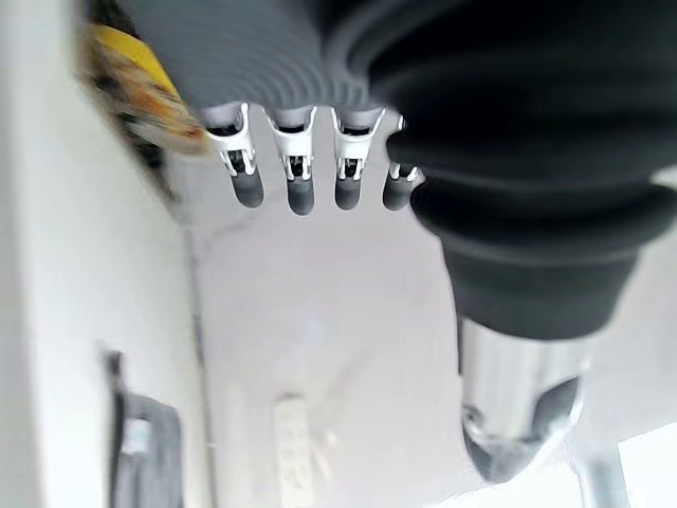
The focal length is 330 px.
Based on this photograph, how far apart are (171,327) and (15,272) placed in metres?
0.334

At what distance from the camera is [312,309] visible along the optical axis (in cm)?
76.5

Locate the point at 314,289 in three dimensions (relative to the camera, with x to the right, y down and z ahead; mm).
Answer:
(-71, 39, 773)

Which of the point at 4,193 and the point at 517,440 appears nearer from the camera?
the point at 517,440

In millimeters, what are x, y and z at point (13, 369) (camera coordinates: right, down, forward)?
(-176, 51, 174)

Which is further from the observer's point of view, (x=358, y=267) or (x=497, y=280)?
(x=358, y=267)

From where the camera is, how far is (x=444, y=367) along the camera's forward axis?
0.825 metres

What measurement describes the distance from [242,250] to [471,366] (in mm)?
691

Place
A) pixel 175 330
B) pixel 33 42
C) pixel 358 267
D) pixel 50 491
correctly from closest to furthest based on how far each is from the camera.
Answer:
pixel 50 491 < pixel 33 42 < pixel 175 330 < pixel 358 267

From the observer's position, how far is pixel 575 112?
0.051m

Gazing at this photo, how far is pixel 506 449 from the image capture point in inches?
5.27

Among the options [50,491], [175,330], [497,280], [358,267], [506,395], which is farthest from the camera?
[358,267]

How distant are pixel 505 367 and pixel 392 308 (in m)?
0.711

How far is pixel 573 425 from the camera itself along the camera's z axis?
0.884 m

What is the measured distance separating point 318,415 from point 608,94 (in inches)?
30.32

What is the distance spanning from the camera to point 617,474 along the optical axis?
3.193 ft

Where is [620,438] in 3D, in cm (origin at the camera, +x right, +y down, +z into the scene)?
(76.6, 46.2, 91.6)

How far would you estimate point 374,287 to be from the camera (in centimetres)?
81.2

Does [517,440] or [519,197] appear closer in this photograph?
[519,197]

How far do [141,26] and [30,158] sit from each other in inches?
7.58

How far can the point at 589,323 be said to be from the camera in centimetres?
9.2

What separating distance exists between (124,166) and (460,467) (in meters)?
0.892

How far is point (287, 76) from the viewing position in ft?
0.230
